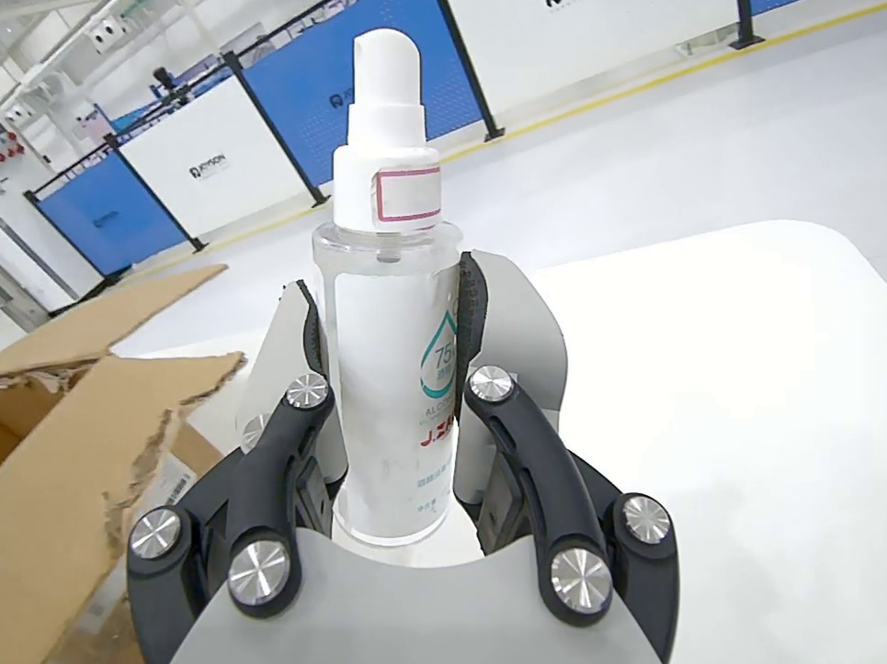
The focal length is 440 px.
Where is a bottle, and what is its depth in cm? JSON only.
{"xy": [385, 257], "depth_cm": 9.7}
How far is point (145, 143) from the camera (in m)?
3.47
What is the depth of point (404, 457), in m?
0.11
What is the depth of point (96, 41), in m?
4.82
